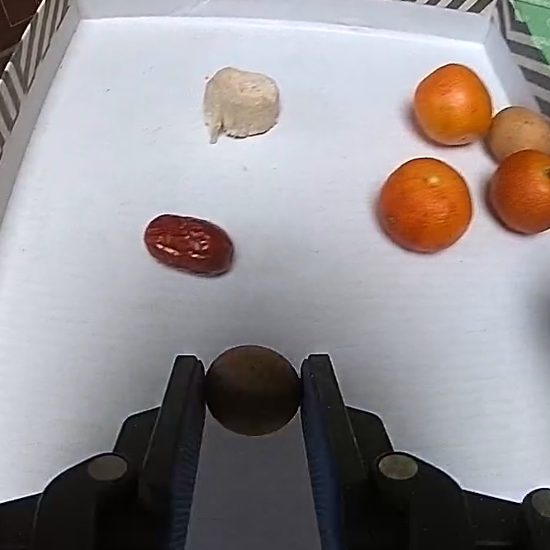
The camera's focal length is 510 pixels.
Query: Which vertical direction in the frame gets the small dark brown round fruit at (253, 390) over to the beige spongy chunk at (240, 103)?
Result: Up.
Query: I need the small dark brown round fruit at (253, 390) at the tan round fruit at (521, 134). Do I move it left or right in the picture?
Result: Right.
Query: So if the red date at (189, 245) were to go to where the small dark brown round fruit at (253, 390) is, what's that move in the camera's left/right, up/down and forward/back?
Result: 1.9 cm to the right, 3.2 cm down and 4.5 cm back.
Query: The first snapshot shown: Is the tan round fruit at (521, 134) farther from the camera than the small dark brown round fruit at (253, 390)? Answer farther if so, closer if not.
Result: Farther.
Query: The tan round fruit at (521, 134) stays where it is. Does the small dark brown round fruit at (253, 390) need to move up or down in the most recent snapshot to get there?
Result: Up.
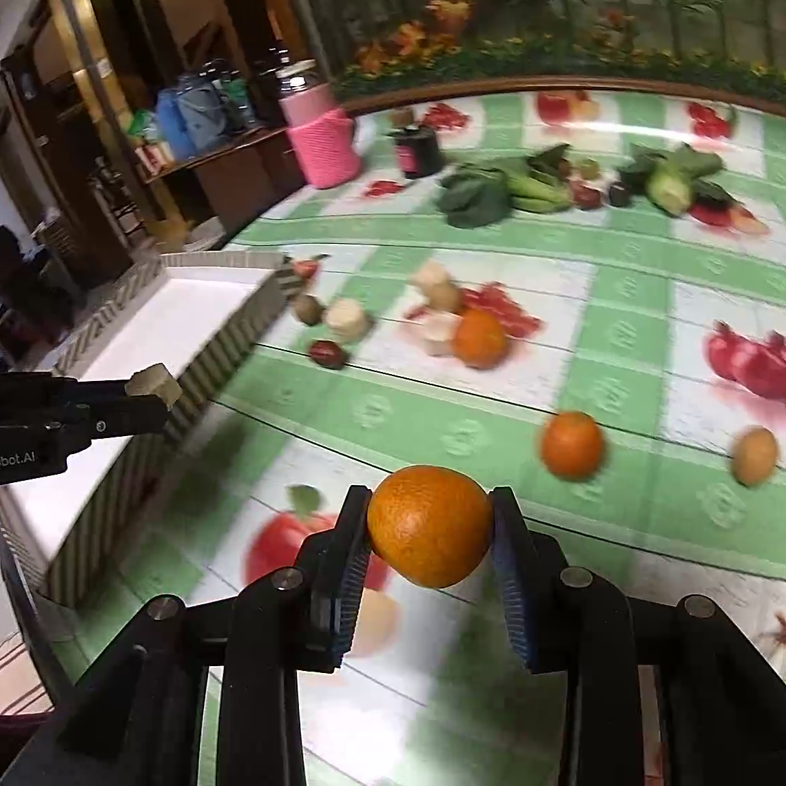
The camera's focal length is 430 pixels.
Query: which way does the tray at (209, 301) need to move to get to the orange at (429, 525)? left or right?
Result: Right.
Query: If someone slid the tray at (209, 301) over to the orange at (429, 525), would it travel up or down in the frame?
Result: Down.
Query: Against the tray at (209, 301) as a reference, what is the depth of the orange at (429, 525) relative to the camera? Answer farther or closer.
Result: Closer.
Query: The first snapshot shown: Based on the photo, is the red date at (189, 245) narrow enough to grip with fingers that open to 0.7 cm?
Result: No.
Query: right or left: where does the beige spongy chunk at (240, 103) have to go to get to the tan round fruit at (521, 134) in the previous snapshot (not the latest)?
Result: Right.
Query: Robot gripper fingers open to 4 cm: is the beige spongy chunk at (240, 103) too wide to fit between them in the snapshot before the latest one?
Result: No.
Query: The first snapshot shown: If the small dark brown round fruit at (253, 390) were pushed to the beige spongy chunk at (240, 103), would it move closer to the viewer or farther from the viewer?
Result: Farther.
